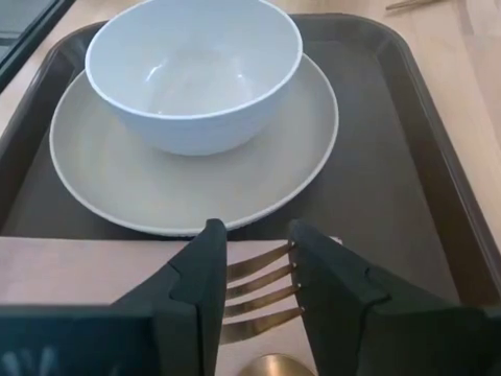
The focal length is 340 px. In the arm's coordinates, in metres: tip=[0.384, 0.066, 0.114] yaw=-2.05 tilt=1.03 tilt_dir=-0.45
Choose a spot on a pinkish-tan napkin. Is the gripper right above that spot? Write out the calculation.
Pinkish-tan napkin: at (48, 268)
Going straight down, the gripper lands at: (254, 335)
Offset right in the picture ≈ -0.133 m
Offset up in the picture ≈ 0.043 m
Picture right, in the arm's axes = (cos(yaw), sin(yaw)) = (cos(-2.05), sin(-2.05)) = (-0.461, -0.887)
Picture up, in the arm's axes = (-sin(yaw), cos(yaw)) = (0.887, -0.461)
Move = offset right × picture right + offset up × picture up = -0.133 × (-0.461, -0.887) + 0.043 × (0.887, -0.461) = (0.099, 0.098) m
New position = tip + move = (0.384, 0.066) + (0.099, 0.098) = (0.483, 0.164) m
Distance to move = √(0.099² + 0.098²) = 0.139 m
Lined up (within 0.02 m)? 0.139 ≥ 0.02, so no
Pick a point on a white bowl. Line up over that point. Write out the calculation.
White bowl: at (194, 68)
Going straight down, the gripper lands at: (254, 335)
Offset right in the picture ≈ -0.040 m
Offset up in the picture ≈ 0.206 m
Picture right, in the arm's axes = (cos(yaw), sin(yaw)) = (cos(-2.05), sin(-2.05)) = (-0.461, -0.887)
Picture up, in the arm's axes = (-sin(yaw), cos(yaw)) = (0.887, -0.461)
Move = offset right × picture right + offset up × picture up = -0.040 × (-0.461, -0.887) + 0.206 × (0.887, -0.461) = (0.201, -0.059) m
New position = tip + move = (0.384, 0.066) + (0.201, -0.059) = (0.585, 0.007) m
Distance to move = √(0.201² + (-0.059)²) = 0.209 m
Lined up before the move (within 0.02 m)? 0.209 ≥ 0.02, so no
